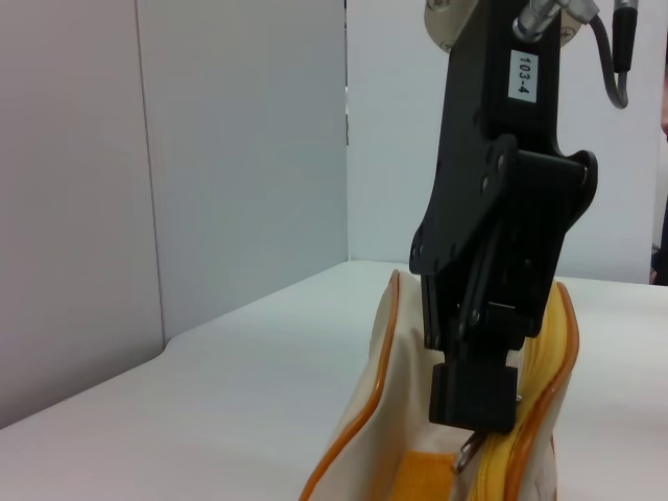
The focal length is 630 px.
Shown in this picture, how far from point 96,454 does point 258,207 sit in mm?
385

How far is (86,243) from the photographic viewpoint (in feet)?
1.685

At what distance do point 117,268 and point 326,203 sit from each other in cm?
39.3

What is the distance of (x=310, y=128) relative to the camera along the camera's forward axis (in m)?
0.834

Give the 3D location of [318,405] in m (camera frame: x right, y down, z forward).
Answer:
(-0.006, 0.110, 0.460)

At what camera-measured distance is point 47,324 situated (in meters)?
0.485

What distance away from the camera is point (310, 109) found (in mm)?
831

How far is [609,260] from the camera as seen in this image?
0.819 m

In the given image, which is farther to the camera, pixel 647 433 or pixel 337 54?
pixel 337 54

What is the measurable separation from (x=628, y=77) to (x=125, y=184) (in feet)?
1.986

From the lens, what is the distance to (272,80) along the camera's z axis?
29.38 inches

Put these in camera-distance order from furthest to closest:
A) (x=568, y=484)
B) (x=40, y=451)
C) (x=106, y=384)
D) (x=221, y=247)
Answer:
(x=221, y=247)
(x=106, y=384)
(x=40, y=451)
(x=568, y=484)

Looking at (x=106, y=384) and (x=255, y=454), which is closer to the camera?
(x=255, y=454)

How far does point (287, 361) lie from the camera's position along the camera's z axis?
545mm

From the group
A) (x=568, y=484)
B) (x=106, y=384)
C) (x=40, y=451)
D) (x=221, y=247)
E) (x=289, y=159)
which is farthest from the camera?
(x=289, y=159)

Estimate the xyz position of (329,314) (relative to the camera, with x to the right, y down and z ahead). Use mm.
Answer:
(3, 65, 676)

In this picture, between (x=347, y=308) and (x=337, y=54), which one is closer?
(x=347, y=308)

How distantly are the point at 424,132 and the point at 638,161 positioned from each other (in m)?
0.271

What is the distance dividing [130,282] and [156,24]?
0.755ft

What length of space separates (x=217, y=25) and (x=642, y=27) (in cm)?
50.3

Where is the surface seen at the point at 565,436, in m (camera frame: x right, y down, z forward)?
(0.151, 0.117, 0.408)

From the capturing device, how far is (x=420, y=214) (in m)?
0.903

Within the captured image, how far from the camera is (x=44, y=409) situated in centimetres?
48.2
